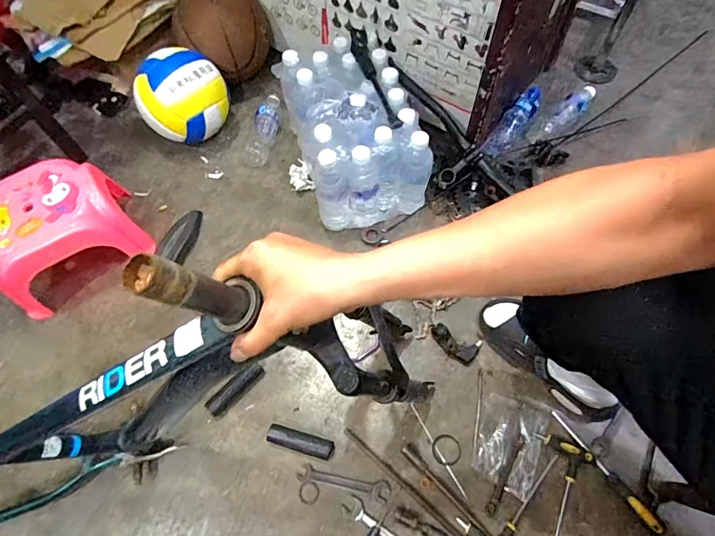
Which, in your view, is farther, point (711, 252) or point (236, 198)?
point (236, 198)

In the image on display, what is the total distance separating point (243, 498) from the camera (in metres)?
0.731

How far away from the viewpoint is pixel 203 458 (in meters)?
0.755

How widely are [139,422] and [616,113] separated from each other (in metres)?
1.240

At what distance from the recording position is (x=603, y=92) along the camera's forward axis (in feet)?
3.710

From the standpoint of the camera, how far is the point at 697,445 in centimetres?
39.6

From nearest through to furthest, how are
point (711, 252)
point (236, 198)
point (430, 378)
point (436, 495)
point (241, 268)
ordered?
point (711, 252), point (241, 268), point (436, 495), point (430, 378), point (236, 198)

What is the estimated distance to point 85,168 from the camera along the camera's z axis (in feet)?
2.799

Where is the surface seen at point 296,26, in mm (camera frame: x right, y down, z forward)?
(-156, -611, 1079)

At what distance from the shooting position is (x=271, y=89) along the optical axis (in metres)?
1.166

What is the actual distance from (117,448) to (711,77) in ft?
5.332

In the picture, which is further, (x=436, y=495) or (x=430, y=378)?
(x=430, y=378)

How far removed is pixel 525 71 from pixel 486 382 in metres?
0.804

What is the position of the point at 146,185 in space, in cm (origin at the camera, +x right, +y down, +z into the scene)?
(-50.8, -19.9, 102.2)

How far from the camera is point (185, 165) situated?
1.042m

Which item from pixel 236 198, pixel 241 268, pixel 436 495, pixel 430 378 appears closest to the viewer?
pixel 241 268

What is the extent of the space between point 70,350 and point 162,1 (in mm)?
863

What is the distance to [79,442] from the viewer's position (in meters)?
0.651

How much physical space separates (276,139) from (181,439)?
2.300 feet

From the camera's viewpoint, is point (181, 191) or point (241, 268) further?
point (181, 191)

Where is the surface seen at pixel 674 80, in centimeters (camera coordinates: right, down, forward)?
(82.6, -48.7, 110.7)

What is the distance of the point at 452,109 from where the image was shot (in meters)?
0.989

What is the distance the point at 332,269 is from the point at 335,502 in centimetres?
55.0
